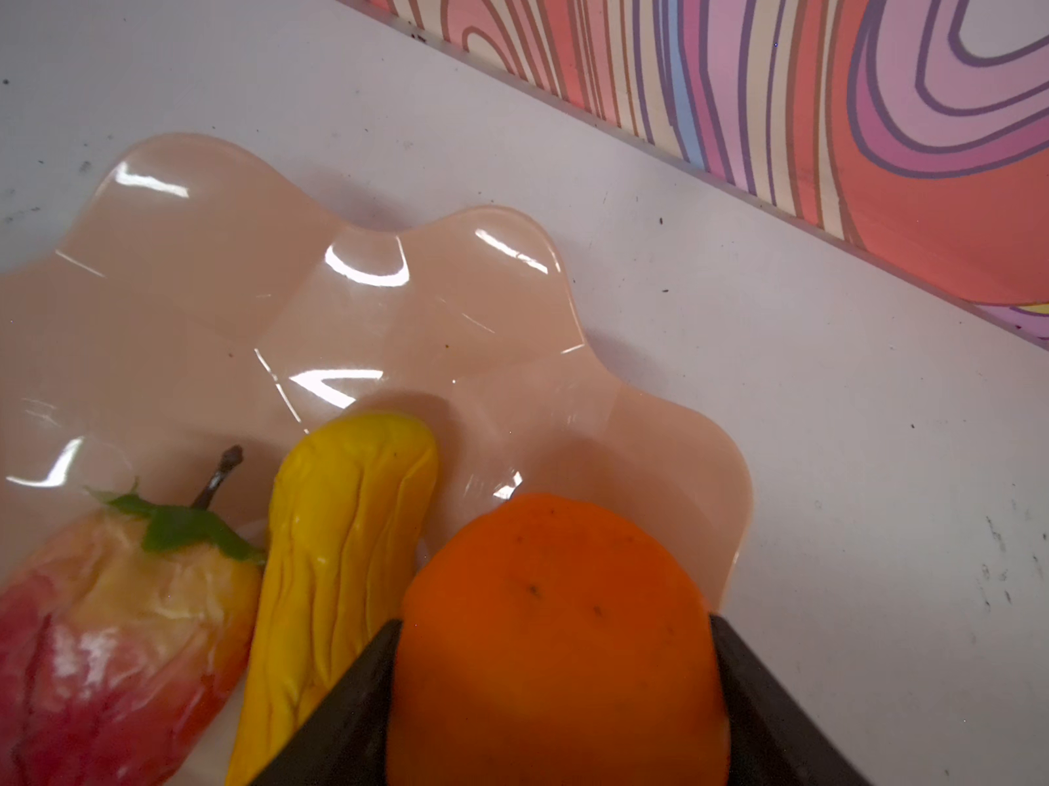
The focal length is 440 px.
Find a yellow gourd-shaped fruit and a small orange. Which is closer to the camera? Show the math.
Yellow gourd-shaped fruit: pixel (355, 479), depth ≈ 12.2 cm
Small orange: pixel (556, 678), depth ≈ 7.0 cm
Comparison: 7.0 < 12.2
Closer to the camera: small orange
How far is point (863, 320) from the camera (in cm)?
27.9
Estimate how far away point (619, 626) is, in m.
0.08
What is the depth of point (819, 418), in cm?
23.9
